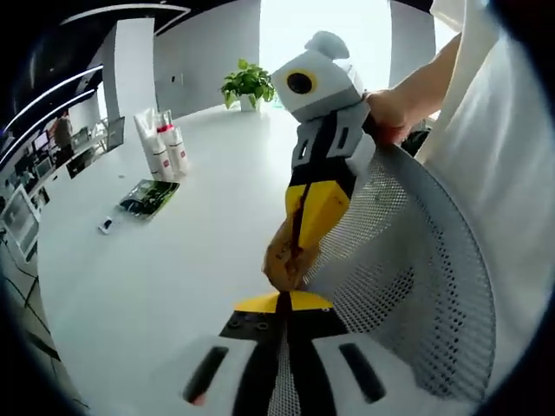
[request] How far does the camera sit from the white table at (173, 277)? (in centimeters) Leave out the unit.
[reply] 19.6
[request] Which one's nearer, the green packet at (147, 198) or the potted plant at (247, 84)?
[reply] green packet
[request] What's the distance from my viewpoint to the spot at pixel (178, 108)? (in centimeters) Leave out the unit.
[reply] 253.5
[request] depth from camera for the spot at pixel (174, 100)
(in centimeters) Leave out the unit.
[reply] 244.0
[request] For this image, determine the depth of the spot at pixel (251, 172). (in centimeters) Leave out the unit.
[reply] 40.2
